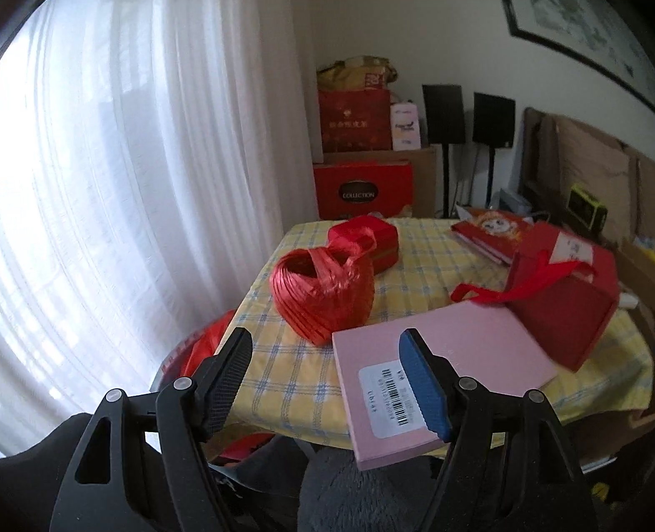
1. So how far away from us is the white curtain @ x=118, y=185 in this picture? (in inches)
12.3
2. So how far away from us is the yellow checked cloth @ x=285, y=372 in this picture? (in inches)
9.1
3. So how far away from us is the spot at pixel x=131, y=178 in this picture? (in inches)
13.1
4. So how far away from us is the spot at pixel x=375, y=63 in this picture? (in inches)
26.1
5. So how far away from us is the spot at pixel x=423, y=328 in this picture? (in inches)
7.9
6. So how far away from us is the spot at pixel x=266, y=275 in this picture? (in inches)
15.2
